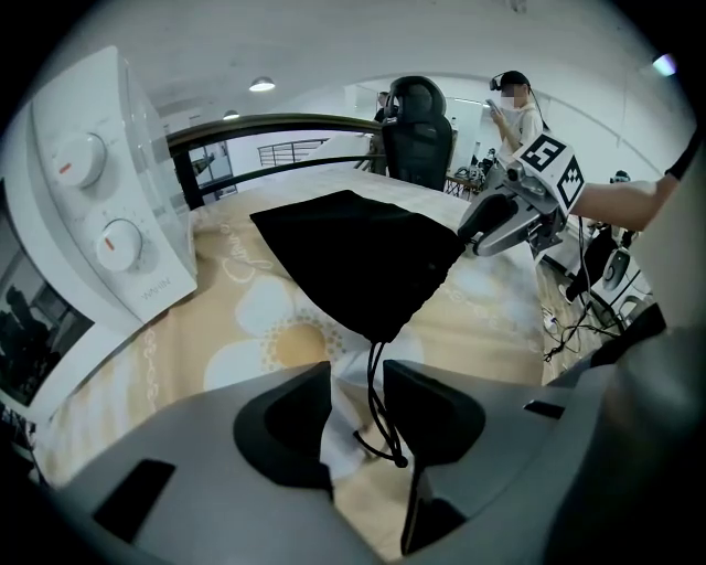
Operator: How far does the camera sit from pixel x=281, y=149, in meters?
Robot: Pixel x=281, y=149 sits about 4.166 meters away.
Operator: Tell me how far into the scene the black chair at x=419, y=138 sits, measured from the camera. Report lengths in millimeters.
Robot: Estimated at 456 millimeters.
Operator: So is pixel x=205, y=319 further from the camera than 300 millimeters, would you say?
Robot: no
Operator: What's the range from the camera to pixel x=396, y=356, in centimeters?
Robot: The depth is 11.9 centimeters.
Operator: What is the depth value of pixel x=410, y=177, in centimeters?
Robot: 66.0 centimeters.
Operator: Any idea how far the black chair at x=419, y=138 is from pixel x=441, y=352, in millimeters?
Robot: Around 673 millimeters, point to point.
